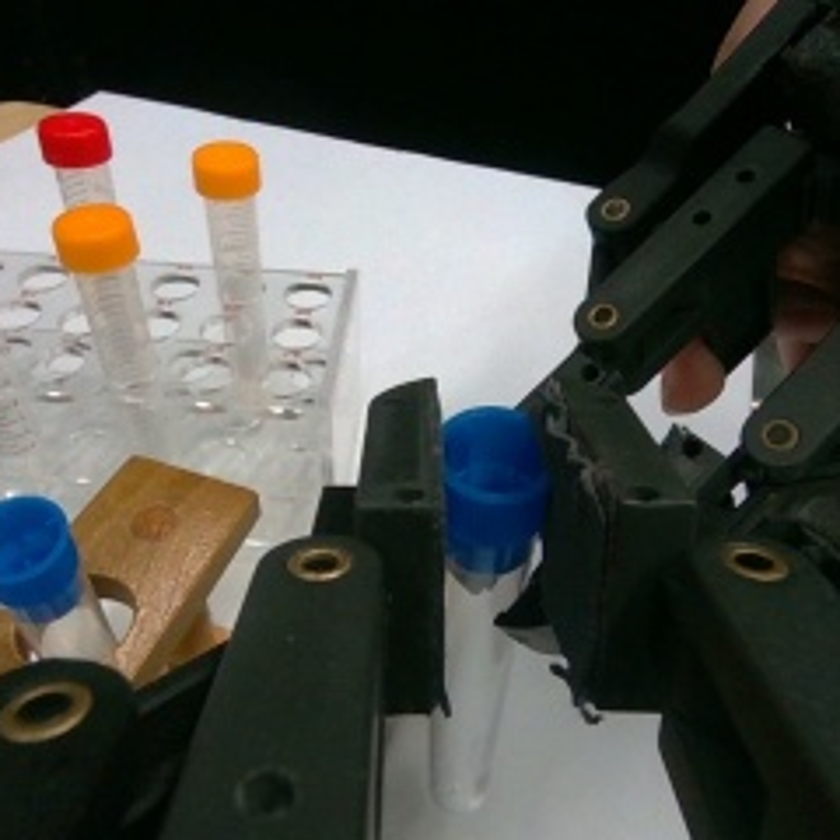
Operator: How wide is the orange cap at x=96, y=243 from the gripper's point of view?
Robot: Around 2.0 centimeters, I'd say.
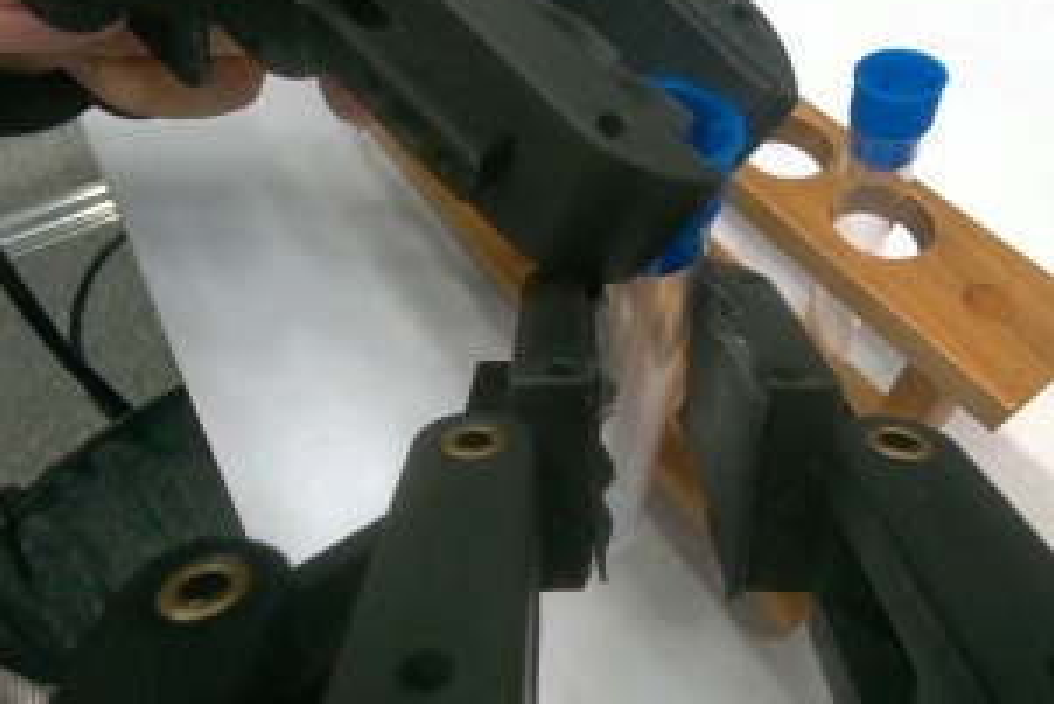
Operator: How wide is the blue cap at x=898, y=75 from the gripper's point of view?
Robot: Around 1.6 centimeters, I'd say.
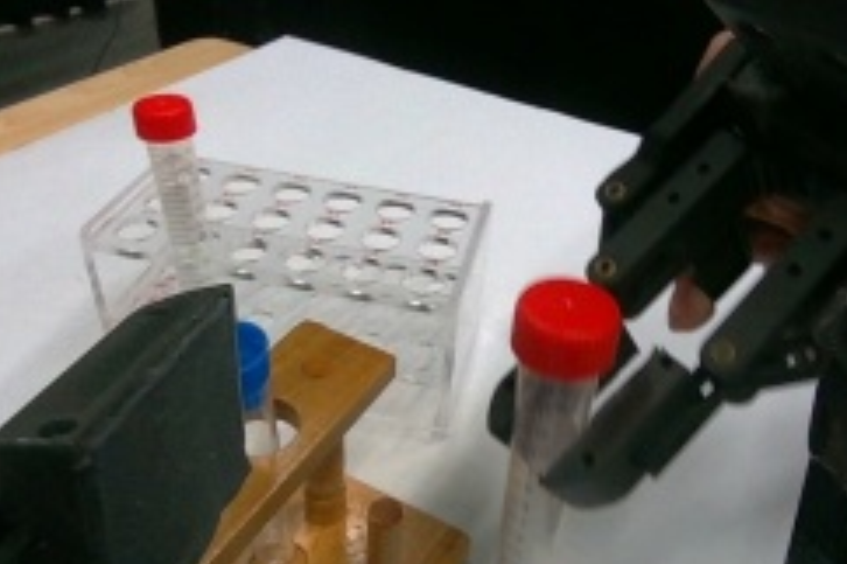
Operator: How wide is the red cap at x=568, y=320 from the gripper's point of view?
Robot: Around 2.1 centimeters, I'd say.
